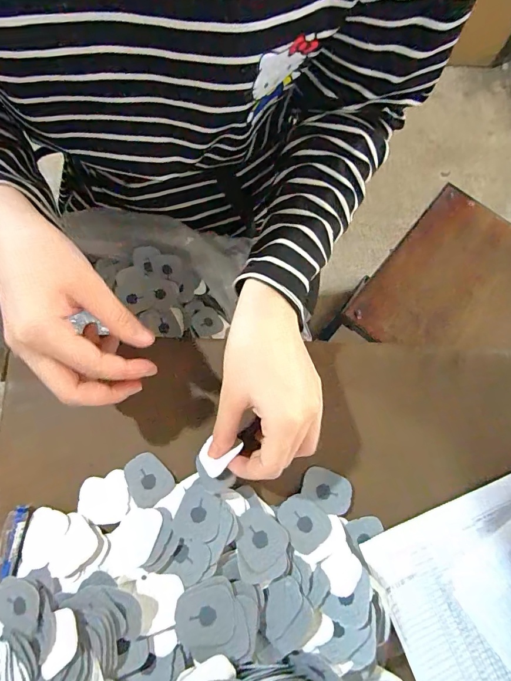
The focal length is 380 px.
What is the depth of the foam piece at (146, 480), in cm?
29.8
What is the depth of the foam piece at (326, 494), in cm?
30.0
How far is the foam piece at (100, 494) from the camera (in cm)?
29.4
